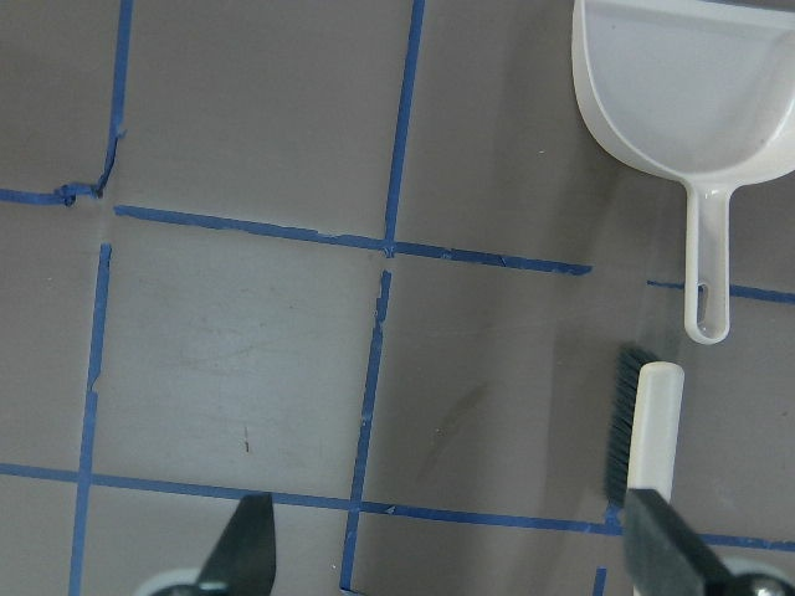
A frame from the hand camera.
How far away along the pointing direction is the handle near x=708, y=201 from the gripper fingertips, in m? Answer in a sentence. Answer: Counting only the direction the gripper points, the handle near x=708, y=201 is ahead of the jaw tips by 0.313 m.
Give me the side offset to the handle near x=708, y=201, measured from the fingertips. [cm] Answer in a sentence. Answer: Taken left-right from the claw, the handle near x=708, y=201 is located 23.0 cm right.
